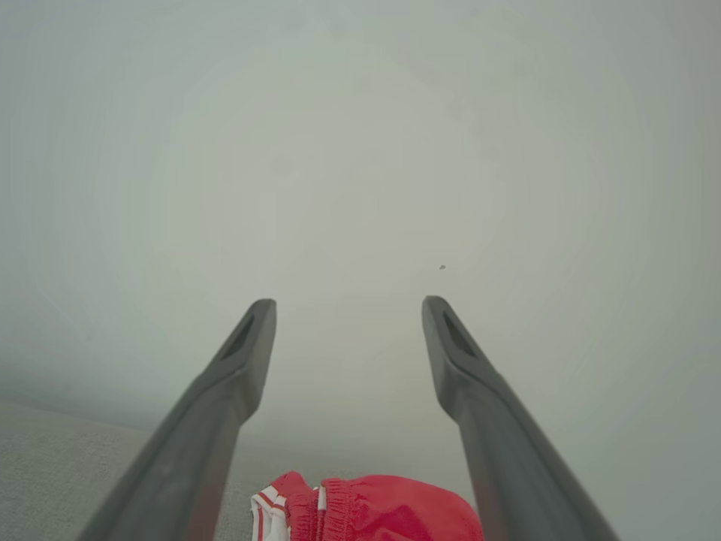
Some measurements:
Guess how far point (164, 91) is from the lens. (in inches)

About 15.1in

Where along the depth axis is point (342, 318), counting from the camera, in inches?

About 17.8in

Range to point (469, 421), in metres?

About 0.071m

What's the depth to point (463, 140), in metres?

About 0.397m

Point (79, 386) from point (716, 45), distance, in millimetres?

About 829mm

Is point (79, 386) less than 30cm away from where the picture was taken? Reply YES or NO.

NO

